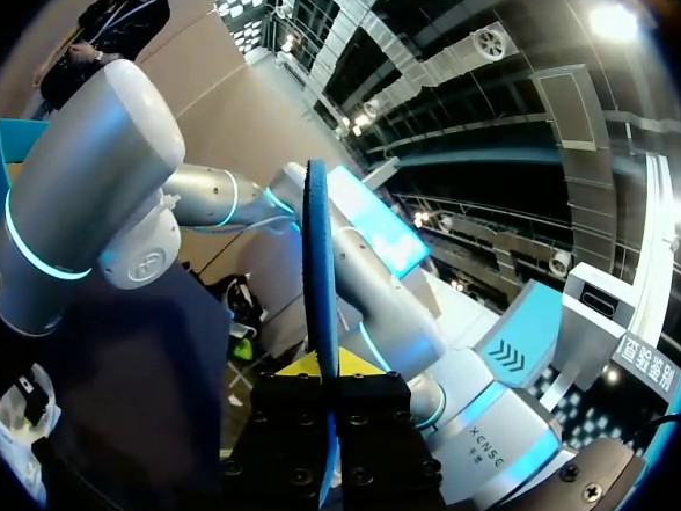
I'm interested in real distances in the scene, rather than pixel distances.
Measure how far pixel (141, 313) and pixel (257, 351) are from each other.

My estimate is 1.90 metres.

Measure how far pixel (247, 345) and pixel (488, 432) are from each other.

My estimate is 2.11 metres.

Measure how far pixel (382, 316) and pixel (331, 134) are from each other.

My estimate is 7.39 metres.

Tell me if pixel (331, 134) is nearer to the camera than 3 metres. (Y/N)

N

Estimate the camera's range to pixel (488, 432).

It's 0.26 metres away.

